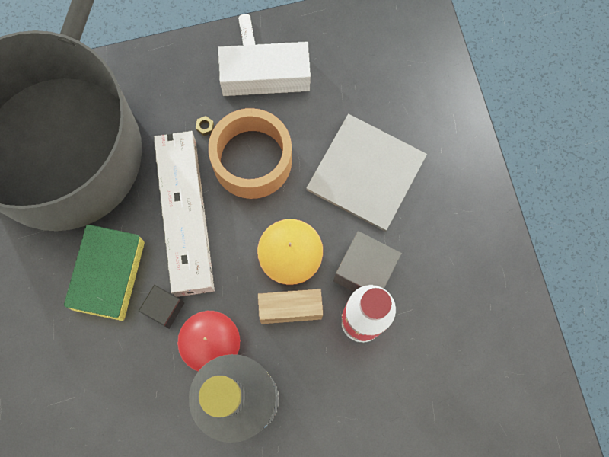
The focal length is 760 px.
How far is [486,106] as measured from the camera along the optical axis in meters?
0.933

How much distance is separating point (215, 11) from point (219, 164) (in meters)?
0.917

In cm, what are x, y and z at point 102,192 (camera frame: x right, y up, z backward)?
(-22.2, 4.0, -83.1)

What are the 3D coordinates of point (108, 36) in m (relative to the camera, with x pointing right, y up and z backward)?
(-0.429, 0.421, -1.659)

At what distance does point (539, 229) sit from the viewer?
5.160 ft

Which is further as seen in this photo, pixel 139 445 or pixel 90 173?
pixel 90 173

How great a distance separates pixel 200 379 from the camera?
2.143ft

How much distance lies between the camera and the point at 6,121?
916 mm

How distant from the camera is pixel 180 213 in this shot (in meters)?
0.860

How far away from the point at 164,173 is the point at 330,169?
194 mm

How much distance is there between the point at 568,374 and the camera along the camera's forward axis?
0.860m

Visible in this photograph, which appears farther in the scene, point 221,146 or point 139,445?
point 221,146

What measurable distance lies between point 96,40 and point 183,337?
104.7 cm

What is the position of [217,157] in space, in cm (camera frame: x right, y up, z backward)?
(-9.9, 8.1, -86.3)

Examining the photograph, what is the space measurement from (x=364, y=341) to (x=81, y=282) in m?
0.324

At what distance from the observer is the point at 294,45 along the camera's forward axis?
902 millimetres

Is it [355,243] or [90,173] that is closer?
[355,243]

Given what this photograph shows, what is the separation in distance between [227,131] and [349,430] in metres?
0.370

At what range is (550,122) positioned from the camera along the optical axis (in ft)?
5.339

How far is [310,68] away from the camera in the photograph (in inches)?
37.08

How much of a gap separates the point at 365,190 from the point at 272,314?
189 millimetres
